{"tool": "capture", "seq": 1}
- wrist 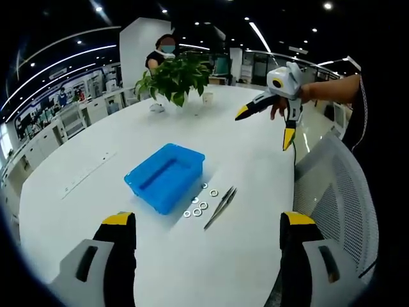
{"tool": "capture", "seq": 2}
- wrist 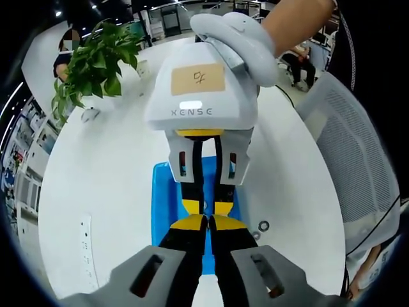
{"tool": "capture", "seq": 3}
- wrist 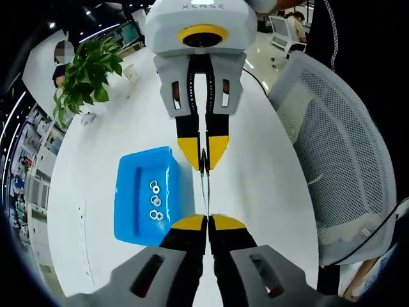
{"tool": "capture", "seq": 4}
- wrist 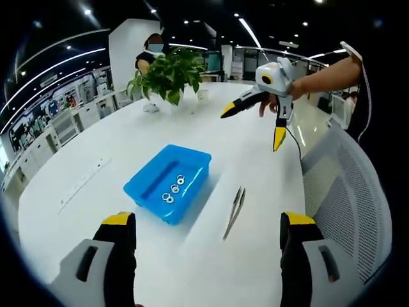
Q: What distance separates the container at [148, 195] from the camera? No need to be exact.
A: Looking through the camera, the container at [148, 195] is about 11 inches away.
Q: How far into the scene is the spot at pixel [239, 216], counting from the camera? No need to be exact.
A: The distance between the camera and the spot at pixel [239, 216] comes out to 9 inches.
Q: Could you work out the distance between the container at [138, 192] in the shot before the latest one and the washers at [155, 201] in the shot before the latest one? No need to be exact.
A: The estimated distance from the washers at [155, 201] in the shot before the latest one to the container at [138, 192] in the shot before the latest one is 2 inches.
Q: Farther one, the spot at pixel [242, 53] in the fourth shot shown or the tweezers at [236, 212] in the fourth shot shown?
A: Seen from the camera, of the spot at pixel [242, 53] in the fourth shot shown and the tweezers at [236, 212] in the fourth shot shown the further one is the spot at pixel [242, 53] in the fourth shot shown.
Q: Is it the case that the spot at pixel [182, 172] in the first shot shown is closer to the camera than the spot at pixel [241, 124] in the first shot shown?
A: Yes
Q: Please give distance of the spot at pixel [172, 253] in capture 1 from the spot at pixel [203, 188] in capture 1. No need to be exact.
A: The real-world distance between the spot at pixel [172, 253] in capture 1 and the spot at pixel [203, 188] in capture 1 is approximately 7 inches.
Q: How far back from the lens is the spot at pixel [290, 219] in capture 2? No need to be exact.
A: The distance between the camera and the spot at pixel [290, 219] in capture 2 comes out to 7 inches.
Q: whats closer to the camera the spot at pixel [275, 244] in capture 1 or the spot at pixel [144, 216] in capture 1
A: Between the spot at pixel [275, 244] in capture 1 and the spot at pixel [144, 216] in capture 1, the one more in the foreground is the spot at pixel [275, 244] in capture 1.
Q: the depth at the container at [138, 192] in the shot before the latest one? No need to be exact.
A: The distance from the camera to the container at [138, 192] in the shot before the latest one is 10 inches.
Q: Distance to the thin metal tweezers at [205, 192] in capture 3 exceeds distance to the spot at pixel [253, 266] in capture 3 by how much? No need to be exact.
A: Behind the spot at pixel [253, 266] in capture 3, at a greater camera distance, sits the thin metal tweezers at [205, 192] in capture 3, by 8 inches.
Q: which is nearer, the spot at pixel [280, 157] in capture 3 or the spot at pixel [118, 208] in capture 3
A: Looking at the spot at pixel [280, 157] in capture 3 and the spot at pixel [118, 208] in capture 3, the camera sits closer to the spot at pixel [118, 208] in capture 3.
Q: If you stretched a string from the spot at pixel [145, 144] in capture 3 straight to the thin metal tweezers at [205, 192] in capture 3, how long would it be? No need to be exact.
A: Going straight from the spot at pixel [145, 144] in capture 3 to the thin metal tweezers at [205, 192] in capture 3 covers 8 inches.
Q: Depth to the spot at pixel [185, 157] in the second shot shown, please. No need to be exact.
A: From where the picture was taken, the spot at pixel [185, 157] in the second shot shown is about 5 inches away.
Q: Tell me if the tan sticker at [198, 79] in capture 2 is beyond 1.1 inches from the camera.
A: Yes
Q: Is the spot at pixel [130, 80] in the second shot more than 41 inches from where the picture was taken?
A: No
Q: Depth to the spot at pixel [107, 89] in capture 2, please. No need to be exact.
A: Judging by eye, the spot at pixel [107, 89] in capture 2 is 12 inches from the camera.
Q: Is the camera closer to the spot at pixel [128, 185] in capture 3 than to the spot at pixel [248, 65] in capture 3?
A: Yes
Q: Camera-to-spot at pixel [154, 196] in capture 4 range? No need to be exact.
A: The spot at pixel [154, 196] in capture 4 has a depth from the camera of 11 inches.
